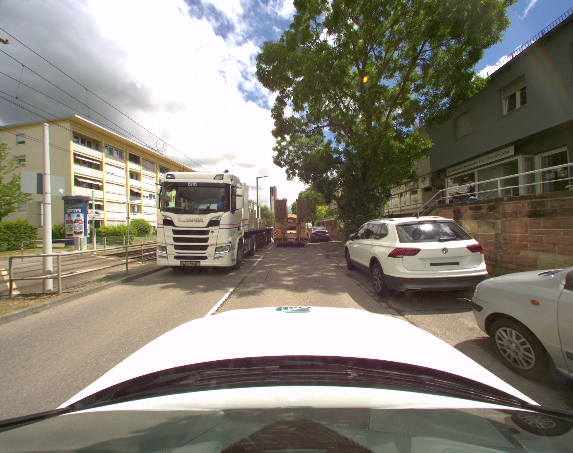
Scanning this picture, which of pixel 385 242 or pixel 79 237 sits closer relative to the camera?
pixel 385 242

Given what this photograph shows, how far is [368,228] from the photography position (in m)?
5.80

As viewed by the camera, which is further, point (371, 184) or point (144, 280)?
point (371, 184)

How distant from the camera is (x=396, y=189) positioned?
61.4 ft

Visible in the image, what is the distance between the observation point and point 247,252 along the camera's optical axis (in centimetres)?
1038

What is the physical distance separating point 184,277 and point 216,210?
2.27m

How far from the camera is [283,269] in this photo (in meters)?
7.64

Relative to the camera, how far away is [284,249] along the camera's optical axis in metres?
14.7

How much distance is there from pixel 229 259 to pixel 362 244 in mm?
4193

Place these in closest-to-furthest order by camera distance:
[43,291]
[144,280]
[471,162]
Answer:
[43,291] → [144,280] → [471,162]

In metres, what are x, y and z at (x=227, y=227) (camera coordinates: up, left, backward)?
(-0.07, 2.05, -6.97)

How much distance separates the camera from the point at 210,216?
6947 mm

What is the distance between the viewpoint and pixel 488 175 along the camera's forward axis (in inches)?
439

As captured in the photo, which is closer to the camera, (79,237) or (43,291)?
(43,291)

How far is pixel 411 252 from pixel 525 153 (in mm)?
9922

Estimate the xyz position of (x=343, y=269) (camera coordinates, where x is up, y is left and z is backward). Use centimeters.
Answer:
(-152, -185, -749)

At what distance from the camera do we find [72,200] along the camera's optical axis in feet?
54.7

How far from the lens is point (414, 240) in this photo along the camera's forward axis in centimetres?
395

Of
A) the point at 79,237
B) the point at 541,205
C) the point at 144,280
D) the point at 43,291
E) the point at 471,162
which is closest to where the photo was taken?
the point at 541,205

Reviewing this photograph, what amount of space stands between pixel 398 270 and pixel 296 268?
168 inches

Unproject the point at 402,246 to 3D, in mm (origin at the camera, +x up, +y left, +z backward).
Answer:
(-382, -2070, -3965)

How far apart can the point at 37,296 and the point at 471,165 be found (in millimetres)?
17267

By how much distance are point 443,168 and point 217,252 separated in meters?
13.7
